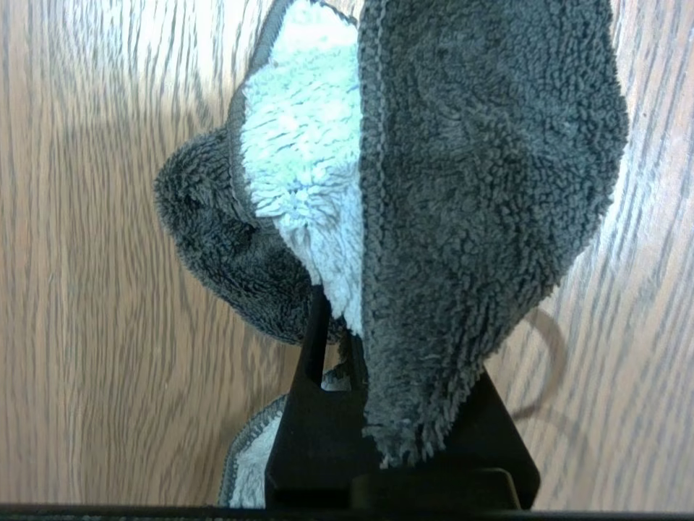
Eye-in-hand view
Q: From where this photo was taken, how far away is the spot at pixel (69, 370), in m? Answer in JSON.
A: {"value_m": 0.260}
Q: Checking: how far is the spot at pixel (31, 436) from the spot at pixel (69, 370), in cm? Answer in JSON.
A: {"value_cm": 5.4}
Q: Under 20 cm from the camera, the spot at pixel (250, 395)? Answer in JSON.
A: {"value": false}
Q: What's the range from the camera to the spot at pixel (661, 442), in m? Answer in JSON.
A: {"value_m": 0.232}
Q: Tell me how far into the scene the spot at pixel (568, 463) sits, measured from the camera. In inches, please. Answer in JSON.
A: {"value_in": 9.4}
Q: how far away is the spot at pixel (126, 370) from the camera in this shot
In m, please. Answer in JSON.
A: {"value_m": 0.255}
